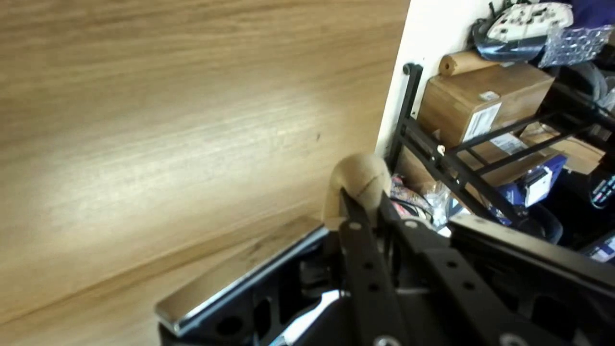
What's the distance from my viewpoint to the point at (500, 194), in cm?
Approximately 106.4 cm
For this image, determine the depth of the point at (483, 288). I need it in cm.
Approximately 8.8 cm
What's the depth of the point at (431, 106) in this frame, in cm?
Approximately 139.1 cm
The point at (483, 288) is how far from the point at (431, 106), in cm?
Approximately 140.9 cm
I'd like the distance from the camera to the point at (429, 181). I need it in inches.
Approximately 54.9 in
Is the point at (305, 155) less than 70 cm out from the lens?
Yes
